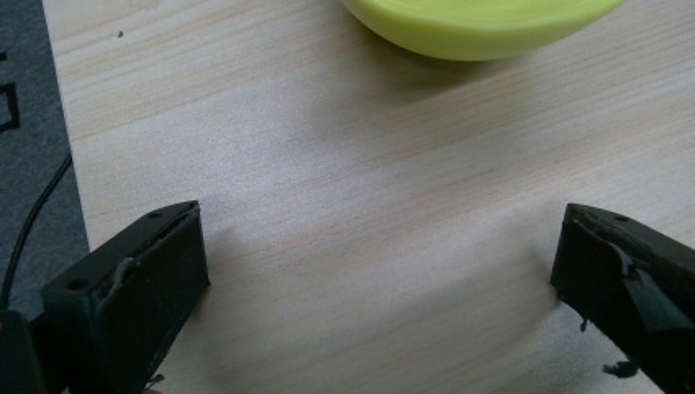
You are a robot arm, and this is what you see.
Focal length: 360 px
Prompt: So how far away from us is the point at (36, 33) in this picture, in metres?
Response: ~0.850 m

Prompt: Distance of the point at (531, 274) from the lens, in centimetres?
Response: ~9.7 cm

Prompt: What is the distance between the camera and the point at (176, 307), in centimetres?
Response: ~7.4 cm

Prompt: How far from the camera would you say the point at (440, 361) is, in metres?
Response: ~0.091 m

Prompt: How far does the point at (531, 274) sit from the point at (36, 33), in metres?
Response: ~1.172 m

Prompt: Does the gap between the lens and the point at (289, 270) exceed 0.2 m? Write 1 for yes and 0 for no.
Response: 0

